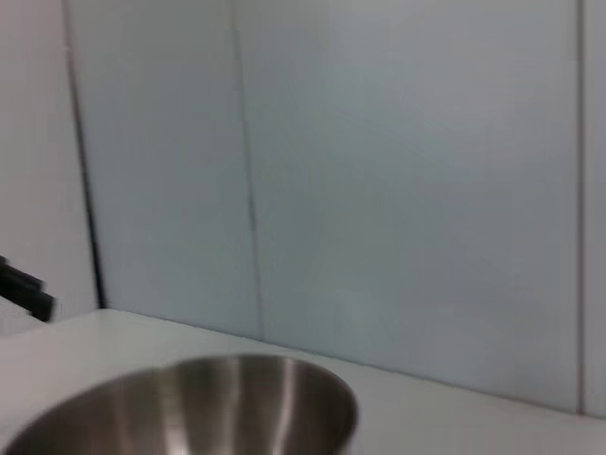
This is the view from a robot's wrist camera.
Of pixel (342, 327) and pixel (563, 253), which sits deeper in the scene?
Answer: pixel (342, 327)
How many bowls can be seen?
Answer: There is one bowl.
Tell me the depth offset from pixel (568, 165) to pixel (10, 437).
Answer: 8 centimeters
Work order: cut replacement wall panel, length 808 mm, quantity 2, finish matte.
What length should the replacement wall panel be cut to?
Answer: 808 mm
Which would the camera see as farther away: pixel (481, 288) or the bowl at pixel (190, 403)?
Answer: pixel (481, 288)
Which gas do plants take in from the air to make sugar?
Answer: Carbon dioxide
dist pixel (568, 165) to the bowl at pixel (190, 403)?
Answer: 36 centimeters
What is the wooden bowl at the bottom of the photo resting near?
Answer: The bowl isn't wooden; it looks like shiny metal.
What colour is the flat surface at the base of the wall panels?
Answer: The surface is white.
